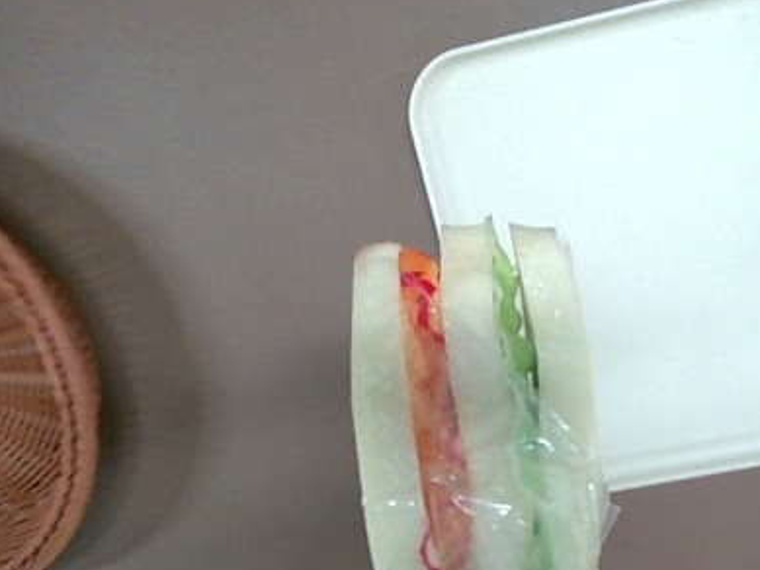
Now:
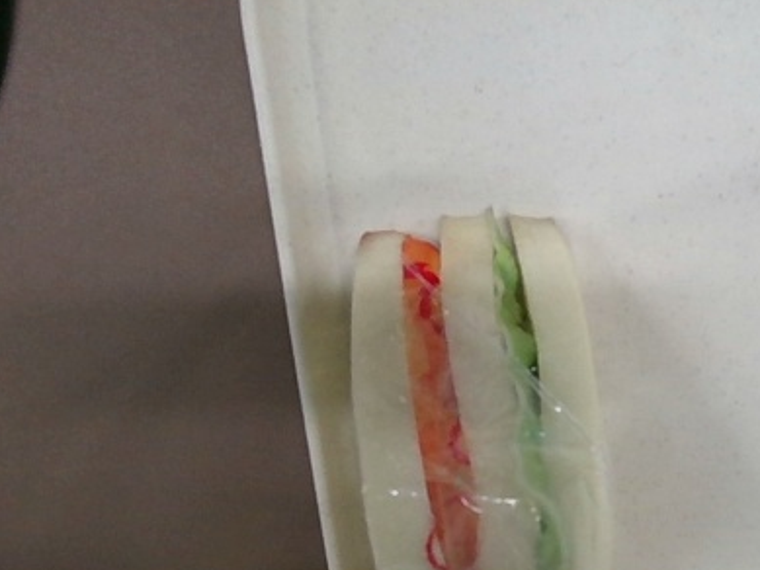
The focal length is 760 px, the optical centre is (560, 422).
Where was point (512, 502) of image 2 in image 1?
moved
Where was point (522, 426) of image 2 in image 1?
moved
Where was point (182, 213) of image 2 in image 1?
[389, 208]
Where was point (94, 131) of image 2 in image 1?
[349, 180]
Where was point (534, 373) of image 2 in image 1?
moved
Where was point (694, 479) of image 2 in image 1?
[625, 290]
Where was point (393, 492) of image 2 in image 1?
moved
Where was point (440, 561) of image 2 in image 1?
moved
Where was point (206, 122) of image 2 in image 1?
[395, 168]
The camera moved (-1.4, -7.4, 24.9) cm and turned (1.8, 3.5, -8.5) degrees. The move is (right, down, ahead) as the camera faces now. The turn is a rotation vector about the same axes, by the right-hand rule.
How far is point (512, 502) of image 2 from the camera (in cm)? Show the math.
In image 1: it moved, so can't triangulate
Estimated depth ≈ 13.7 cm
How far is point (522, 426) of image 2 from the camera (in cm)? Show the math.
In image 1: it moved, so can't triangulate
Estimated depth ≈ 14.4 cm
